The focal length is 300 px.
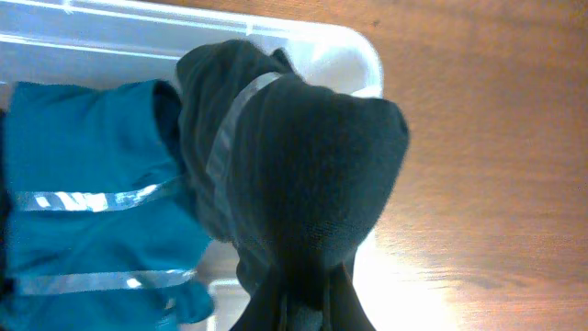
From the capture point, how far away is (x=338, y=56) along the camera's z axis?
172 millimetres

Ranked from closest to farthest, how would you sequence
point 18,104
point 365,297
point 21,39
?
point 18,104, point 21,39, point 365,297

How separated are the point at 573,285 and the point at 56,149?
57.5cm

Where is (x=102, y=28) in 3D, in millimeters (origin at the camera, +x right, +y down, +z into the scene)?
(-163, -117, 254)

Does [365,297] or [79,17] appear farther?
[365,297]

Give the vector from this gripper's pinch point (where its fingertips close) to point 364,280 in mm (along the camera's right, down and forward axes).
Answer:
(78, 89, 223)

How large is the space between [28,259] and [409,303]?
348 mm

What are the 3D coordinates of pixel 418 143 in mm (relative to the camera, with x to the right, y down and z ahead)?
(140, -23, 327)

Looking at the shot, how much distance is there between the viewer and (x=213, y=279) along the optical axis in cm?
28.0

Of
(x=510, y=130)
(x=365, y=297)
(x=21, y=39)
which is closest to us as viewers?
(x=21, y=39)

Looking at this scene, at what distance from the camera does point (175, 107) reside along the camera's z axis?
0.194 m

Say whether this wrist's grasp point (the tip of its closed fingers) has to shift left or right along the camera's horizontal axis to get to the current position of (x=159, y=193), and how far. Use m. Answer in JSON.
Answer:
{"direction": "left", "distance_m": 0.092}

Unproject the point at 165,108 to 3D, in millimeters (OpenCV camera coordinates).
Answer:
(-80, -35, 190)

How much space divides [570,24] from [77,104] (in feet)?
1.752

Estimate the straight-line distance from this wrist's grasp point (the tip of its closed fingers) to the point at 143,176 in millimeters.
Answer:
146

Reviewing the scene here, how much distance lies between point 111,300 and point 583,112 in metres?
0.552

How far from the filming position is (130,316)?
21.0cm

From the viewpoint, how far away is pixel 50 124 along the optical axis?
7.50 inches

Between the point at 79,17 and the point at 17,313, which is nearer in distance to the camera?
the point at 17,313

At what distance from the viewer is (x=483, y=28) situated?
1.121 ft

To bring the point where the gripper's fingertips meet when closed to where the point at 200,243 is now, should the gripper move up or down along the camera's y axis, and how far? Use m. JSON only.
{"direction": "down", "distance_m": 0.024}

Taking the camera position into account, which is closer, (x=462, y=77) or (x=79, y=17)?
(x=79, y=17)

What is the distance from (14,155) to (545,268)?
549 millimetres

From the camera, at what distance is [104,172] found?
0.193 m

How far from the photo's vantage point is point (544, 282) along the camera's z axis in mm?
372

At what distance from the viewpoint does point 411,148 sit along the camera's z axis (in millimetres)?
325

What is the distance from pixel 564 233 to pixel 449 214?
175mm
